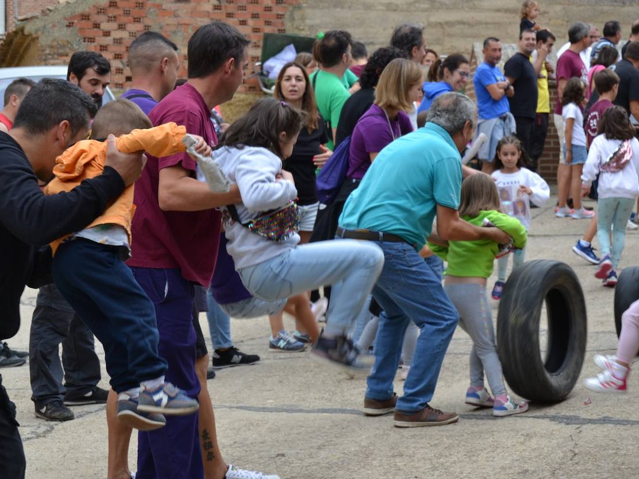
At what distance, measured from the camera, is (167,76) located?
906 cm

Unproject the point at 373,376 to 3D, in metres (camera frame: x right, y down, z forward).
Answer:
(0.34, 0.86, 11.47)

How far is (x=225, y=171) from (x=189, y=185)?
0.42 meters

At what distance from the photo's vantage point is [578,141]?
23855mm

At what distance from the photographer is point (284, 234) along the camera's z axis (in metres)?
7.83

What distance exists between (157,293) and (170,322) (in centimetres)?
14

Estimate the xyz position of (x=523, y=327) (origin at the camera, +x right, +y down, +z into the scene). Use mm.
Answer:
(1226, 529, 10973)

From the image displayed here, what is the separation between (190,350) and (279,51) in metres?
23.5

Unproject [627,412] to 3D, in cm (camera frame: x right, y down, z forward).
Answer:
(181, 102, 1078)

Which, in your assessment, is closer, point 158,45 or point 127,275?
point 127,275

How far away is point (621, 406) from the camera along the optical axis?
11.1 metres

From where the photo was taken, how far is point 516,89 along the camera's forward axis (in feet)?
80.4

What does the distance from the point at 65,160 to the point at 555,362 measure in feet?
20.1

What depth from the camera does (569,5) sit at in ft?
112

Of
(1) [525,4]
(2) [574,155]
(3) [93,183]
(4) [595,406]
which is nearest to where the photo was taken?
(3) [93,183]

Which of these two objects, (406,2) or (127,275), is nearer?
(127,275)

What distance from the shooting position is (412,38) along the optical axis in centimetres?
1586

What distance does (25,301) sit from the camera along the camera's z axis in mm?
20147

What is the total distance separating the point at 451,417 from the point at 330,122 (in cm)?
615

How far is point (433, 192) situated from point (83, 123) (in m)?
4.10

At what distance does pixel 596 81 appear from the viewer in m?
21.2

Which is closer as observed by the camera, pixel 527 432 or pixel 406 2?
pixel 527 432

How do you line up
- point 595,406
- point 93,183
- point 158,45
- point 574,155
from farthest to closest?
point 574,155
point 595,406
point 158,45
point 93,183
